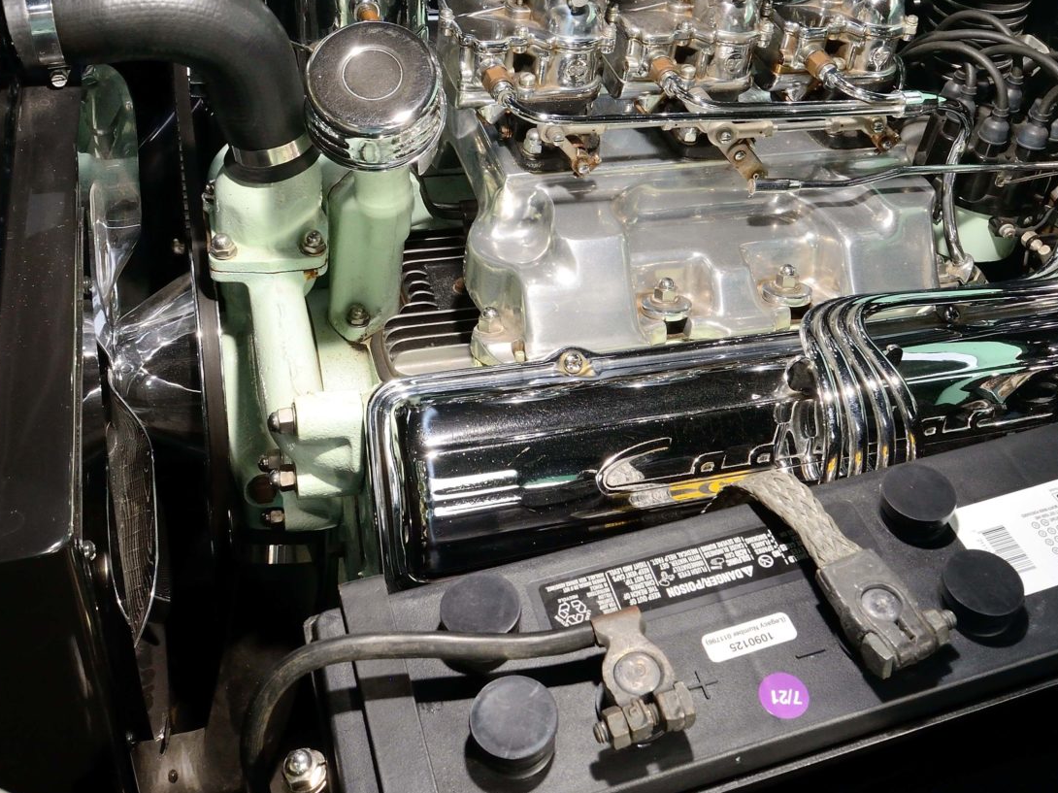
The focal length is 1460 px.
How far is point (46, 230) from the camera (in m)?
0.76
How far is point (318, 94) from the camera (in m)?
0.84
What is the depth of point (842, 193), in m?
1.04
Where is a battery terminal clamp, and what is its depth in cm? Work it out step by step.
Location: (853, 580)
Opposite edges: (756, 474), (923, 660)
Apparent size = √((923 − 756)² + (660 − 474)²) = 250 px
Physical size ≈ 11.2 cm
Distance = focal length × physical size / apparent size = 1460 × 11.2 / 250 = 65.4 cm
